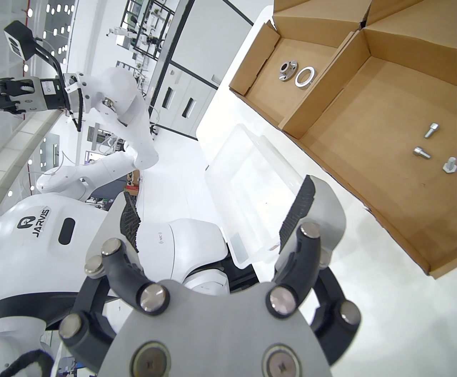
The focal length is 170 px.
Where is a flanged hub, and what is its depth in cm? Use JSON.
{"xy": [287, 70], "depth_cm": 44.0}
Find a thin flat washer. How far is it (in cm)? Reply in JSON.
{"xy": [305, 76], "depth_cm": 40.9}
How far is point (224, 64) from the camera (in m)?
0.933
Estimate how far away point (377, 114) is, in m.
0.270
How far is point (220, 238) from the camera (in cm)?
59.6
